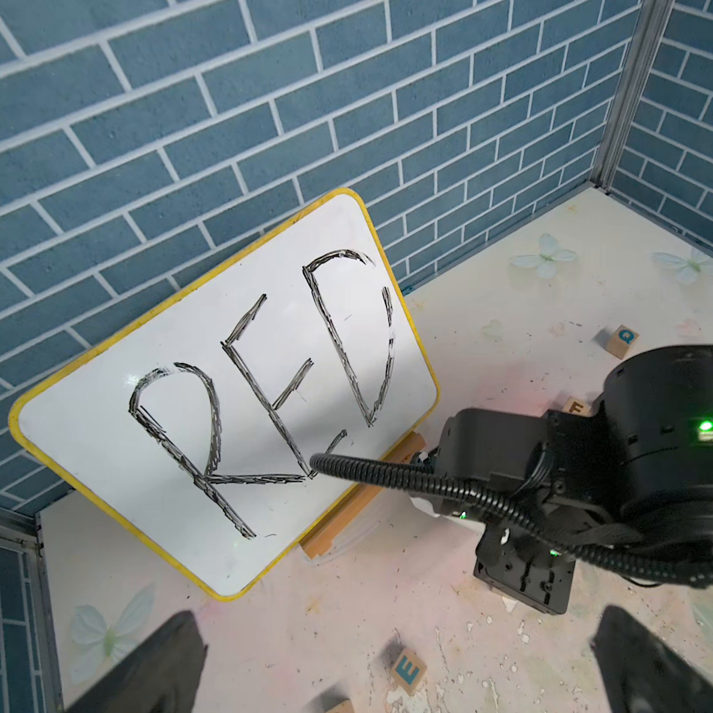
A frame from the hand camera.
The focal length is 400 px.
State whether the wood block at (407, 670) appears left or right of the gripper. Reply in plain English. Easy: right.
How far forward until the jaws are level with the wood block at (407, 670)? No need to be exact. Reply in plain English. 19 centimetres in the pointing direction.
